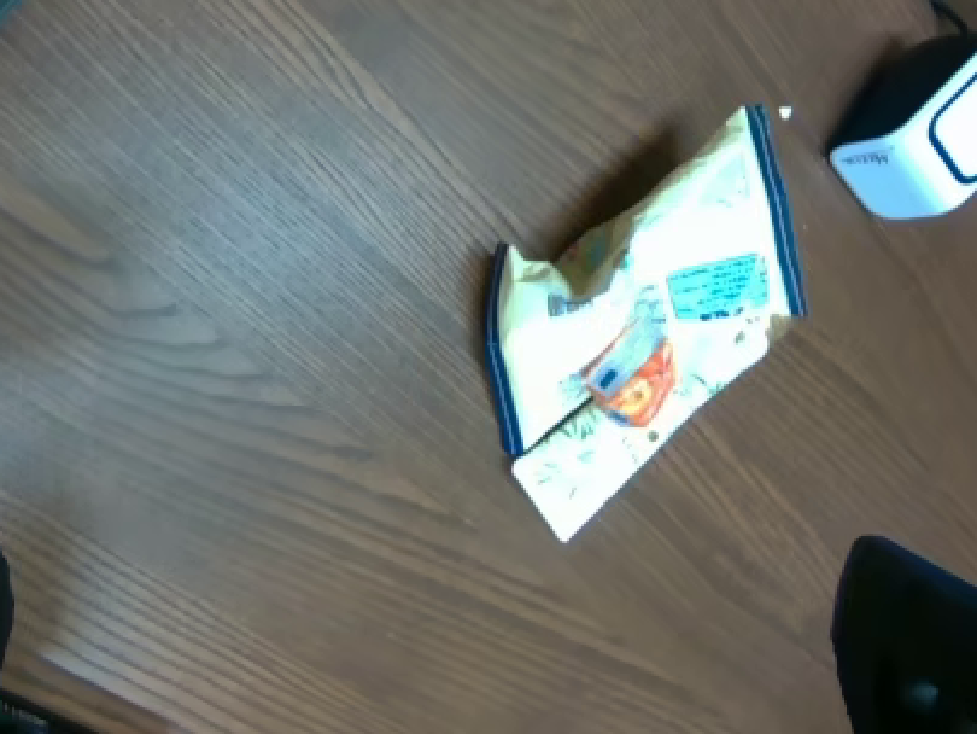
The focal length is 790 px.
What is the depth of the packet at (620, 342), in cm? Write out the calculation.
Actual size ≈ 21.4 cm
Endpoints: (498, 413), (796, 243)
Size in the image = sqrt((796 - 498)^2 + (413 - 243)^2) = 343 px
Depth = focal length * actual size / size in the image = 790 * 21.4 / 343 = 49.3 cm
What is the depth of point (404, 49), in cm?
43.6
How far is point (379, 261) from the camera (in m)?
0.45
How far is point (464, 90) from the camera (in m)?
0.45
